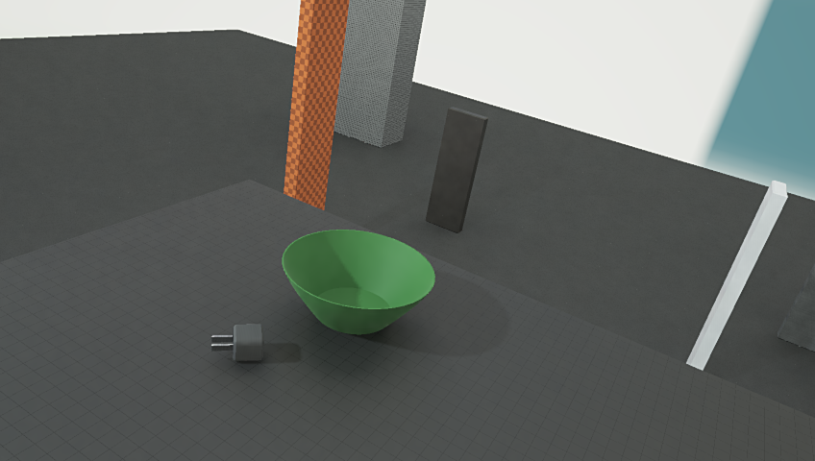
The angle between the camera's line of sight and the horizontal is 26°.
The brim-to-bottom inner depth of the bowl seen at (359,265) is 5.6 cm.
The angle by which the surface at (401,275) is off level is 56°.
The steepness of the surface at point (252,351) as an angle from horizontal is 90°.
